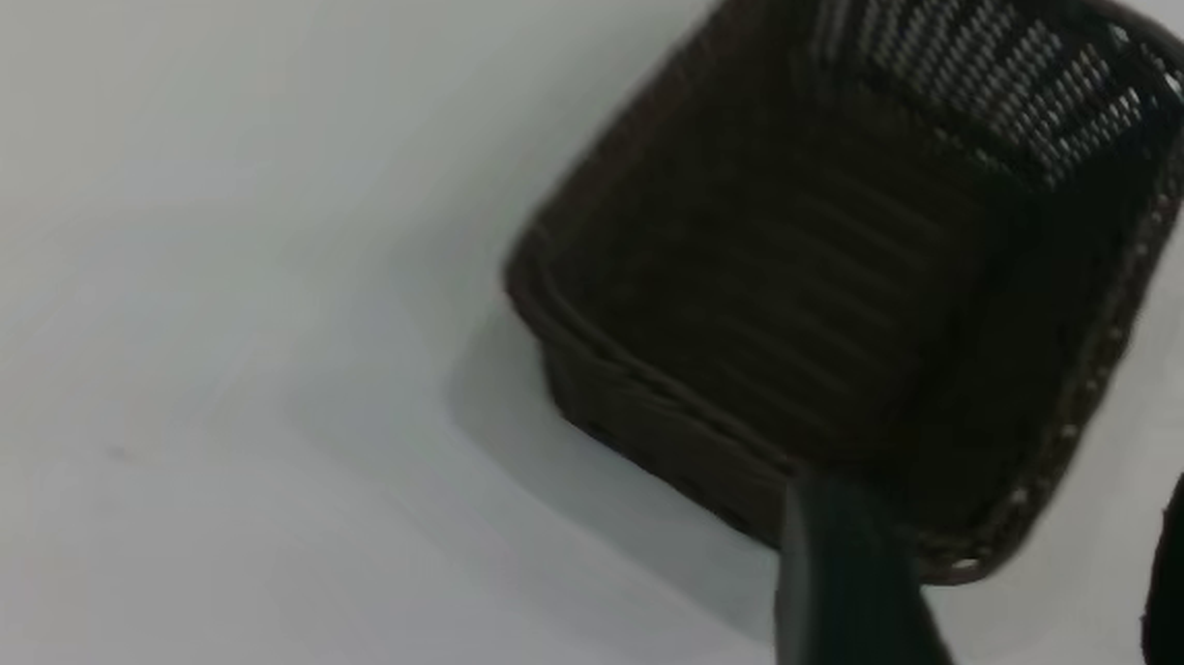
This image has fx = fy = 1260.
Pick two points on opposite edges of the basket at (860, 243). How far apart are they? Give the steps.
Real span ≈ 19.5 cm
Edge pixels: (629, 105), (1112, 366)
Span in pixels = √((1112 − 629)² + (366 − 105)²) = 549 px
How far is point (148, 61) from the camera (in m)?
0.585
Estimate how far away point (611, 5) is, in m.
0.642
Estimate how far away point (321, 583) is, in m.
0.468
